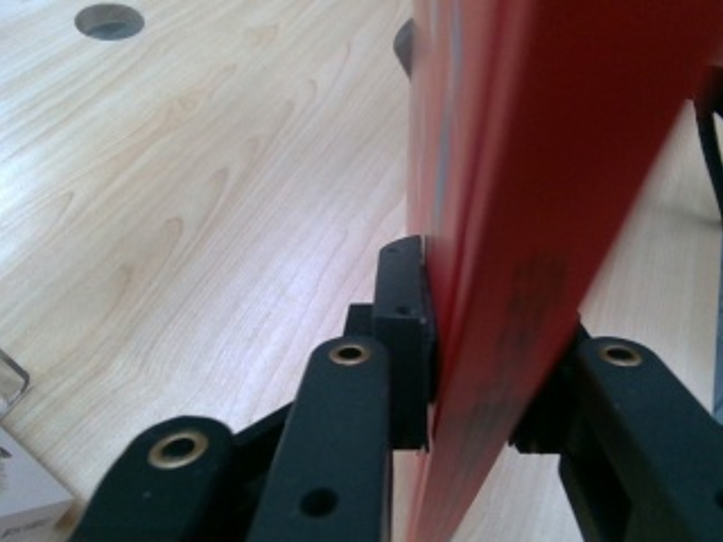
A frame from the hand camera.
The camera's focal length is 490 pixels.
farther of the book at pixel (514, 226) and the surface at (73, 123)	surface at (73, 123)
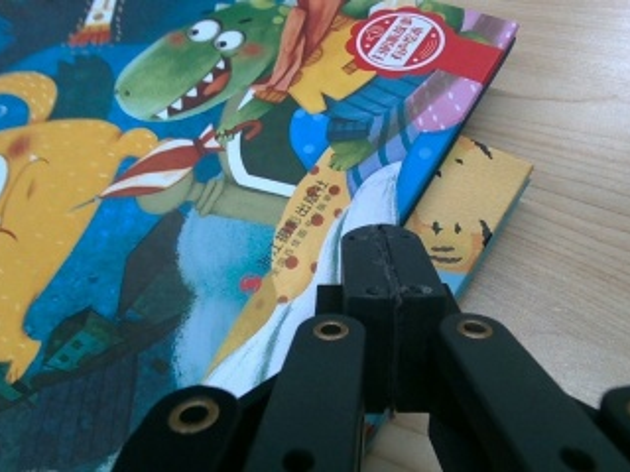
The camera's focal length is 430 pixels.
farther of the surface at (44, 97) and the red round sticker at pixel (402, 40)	surface at (44, 97)
